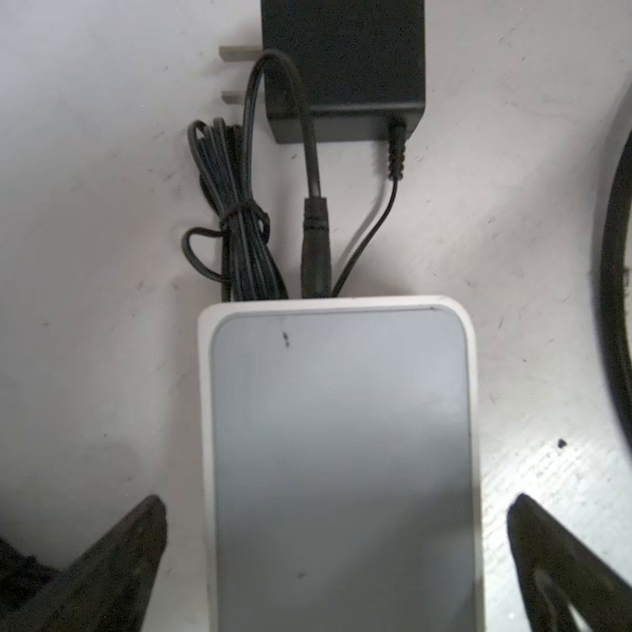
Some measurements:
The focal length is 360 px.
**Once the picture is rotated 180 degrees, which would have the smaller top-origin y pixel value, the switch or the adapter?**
the switch

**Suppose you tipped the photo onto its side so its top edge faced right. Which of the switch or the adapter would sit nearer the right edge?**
the adapter

